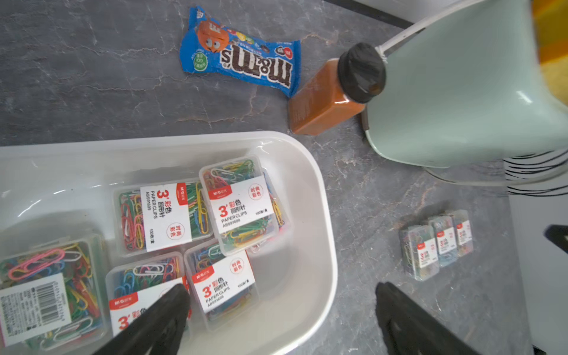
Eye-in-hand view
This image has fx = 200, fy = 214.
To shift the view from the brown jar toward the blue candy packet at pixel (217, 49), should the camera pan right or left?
left
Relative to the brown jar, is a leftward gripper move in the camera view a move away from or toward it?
away from
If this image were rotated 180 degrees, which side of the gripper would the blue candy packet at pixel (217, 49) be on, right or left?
right
